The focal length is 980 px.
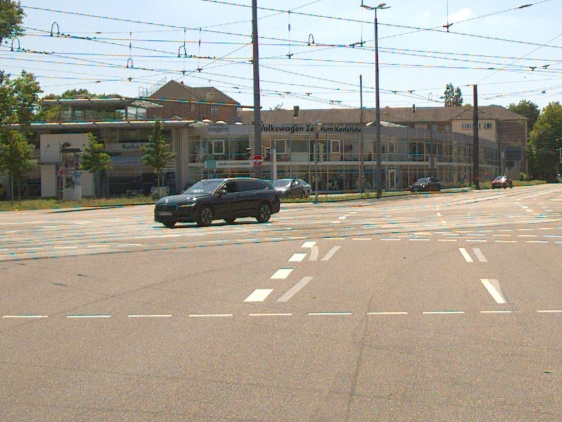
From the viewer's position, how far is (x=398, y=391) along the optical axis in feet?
24.0

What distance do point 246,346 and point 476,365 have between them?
233 cm

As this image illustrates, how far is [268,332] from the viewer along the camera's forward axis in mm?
10188

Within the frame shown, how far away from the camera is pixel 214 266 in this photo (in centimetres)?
1797

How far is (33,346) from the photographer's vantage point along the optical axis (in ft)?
31.7

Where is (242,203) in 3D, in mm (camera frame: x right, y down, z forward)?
(-1274, -246, 33250)

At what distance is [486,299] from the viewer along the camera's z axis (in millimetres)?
12964

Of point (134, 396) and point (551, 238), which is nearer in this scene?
point (134, 396)

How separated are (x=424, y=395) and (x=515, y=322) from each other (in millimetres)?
4159

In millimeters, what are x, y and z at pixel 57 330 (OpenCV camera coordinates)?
(-2335, 1193, 10711)

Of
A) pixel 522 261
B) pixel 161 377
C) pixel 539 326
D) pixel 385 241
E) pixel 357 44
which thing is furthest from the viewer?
pixel 357 44

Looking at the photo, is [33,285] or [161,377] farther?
[33,285]

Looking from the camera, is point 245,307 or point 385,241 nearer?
point 245,307

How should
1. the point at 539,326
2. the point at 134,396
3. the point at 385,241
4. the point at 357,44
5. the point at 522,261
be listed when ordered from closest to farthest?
the point at 134,396, the point at 539,326, the point at 522,261, the point at 385,241, the point at 357,44

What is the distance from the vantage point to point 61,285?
1513 centimetres

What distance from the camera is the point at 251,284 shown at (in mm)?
15099

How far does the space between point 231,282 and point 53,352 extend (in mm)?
6396

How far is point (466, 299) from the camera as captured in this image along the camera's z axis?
510 inches

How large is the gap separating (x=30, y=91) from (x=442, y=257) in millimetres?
67230

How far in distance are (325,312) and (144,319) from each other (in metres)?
2.11

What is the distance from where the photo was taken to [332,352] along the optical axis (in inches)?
356

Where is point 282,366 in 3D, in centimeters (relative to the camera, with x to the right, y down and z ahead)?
(2, 123, 830)

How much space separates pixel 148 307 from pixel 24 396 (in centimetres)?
542
